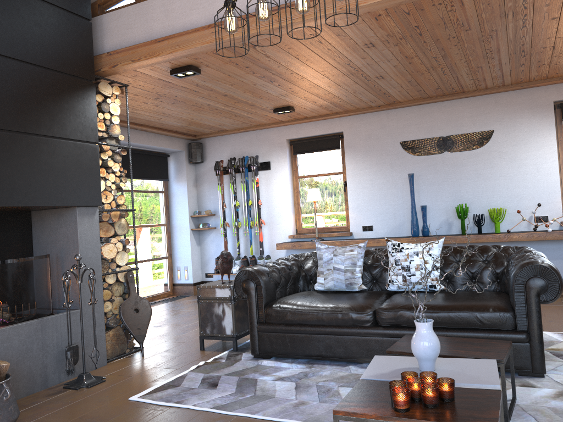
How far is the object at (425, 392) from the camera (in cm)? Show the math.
Edge pixels: (389, 391), (454, 391)
Physical span: about 28.0 cm
Span in pixels = 454 - 389 = 65 px
Focal length: about 490 px
Distance = focal length * physical span / span in pixels = 490 * 28.0 / 65 = 211.1 cm
